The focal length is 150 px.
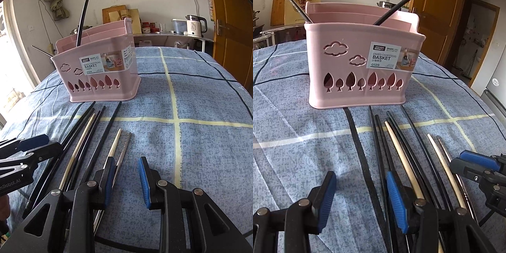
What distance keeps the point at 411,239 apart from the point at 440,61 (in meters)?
1.977

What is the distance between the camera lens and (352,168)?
0.421ft

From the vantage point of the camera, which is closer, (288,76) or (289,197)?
(289,197)

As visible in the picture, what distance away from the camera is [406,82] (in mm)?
201

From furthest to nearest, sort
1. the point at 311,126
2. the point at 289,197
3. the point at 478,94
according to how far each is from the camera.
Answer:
the point at 478,94
the point at 311,126
the point at 289,197

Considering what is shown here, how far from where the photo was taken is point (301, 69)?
0.790ft

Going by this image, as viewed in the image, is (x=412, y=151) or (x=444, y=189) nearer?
(x=444, y=189)

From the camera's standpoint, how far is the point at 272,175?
0.100 m

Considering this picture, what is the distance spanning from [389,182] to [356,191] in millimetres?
29

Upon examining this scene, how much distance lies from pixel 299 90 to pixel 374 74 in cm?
11.7

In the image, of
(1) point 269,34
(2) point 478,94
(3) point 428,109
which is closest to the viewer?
(3) point 428,109

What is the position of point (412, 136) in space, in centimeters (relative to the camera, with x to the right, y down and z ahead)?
(4.2, 1.3, 17.7)

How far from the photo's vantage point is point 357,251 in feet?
0.254

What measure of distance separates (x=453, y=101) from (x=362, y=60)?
0.680ft

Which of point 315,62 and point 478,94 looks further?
point 478,94

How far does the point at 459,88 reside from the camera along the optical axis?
13.38 inches

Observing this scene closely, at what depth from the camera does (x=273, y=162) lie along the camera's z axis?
0.109 m

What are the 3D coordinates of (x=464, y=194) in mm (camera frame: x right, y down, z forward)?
(100, 74, 131)

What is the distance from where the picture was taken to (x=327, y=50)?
0.131 metres

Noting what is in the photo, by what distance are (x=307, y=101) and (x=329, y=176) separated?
124 millimetres

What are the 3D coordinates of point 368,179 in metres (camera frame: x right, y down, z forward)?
(-0.009, 0.047, 0.125)

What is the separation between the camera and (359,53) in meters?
0.147

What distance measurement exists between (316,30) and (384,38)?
0.073m
